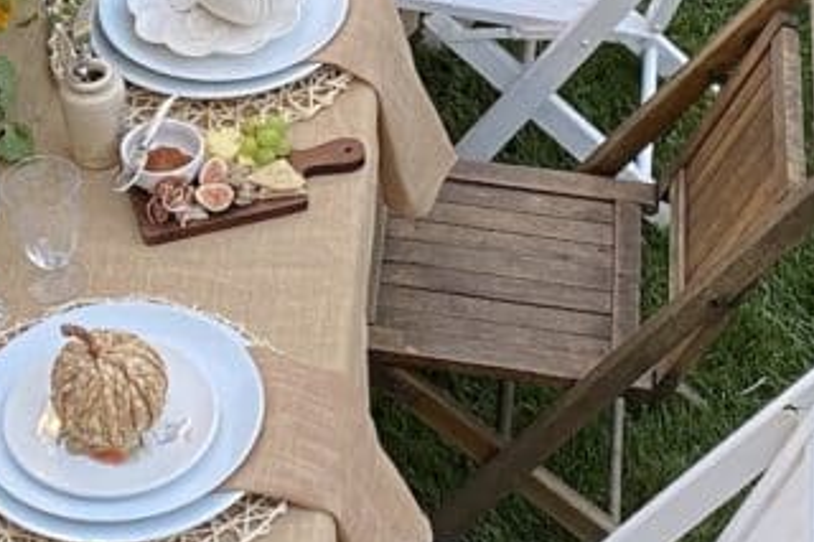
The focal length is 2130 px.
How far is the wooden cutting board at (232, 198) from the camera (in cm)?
232.4
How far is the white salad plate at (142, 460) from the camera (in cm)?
205.9
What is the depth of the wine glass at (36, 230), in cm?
215.8
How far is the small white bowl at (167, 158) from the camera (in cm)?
238.1
